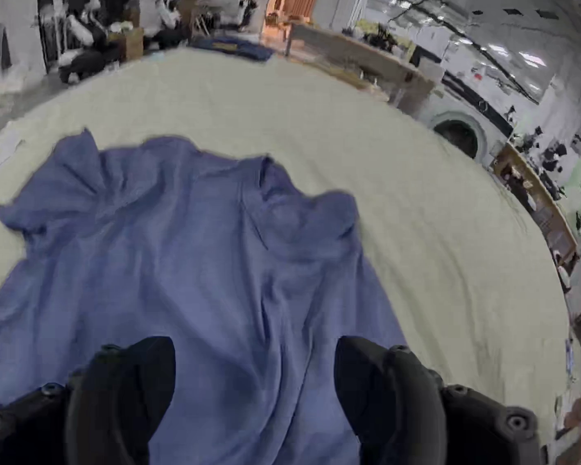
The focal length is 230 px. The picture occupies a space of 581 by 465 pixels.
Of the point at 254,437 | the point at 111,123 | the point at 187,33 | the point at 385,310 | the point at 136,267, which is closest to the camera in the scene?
the point at 254,437

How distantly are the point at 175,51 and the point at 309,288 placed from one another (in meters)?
0.800

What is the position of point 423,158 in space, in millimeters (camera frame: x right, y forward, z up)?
(337, 512, 181)

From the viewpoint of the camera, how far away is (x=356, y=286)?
0.694ft

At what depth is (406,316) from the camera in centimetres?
21.7

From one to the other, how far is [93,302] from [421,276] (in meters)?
0.337

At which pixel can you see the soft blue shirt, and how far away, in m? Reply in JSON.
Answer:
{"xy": [198, 281], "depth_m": 0.170}

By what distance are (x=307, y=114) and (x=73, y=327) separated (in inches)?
18.89

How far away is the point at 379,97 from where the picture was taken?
1329 millimetres

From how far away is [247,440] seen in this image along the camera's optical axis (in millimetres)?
115

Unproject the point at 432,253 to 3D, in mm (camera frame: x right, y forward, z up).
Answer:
(202, 295, -29)

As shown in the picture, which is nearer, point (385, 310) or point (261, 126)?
point (385, 310)

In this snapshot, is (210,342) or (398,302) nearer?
(210,342)

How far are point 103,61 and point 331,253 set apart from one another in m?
2.566

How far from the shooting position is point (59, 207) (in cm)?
14.7

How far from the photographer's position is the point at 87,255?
142 millimetres

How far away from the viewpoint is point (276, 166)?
0.263 meters

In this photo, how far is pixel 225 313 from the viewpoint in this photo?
162 millimetres
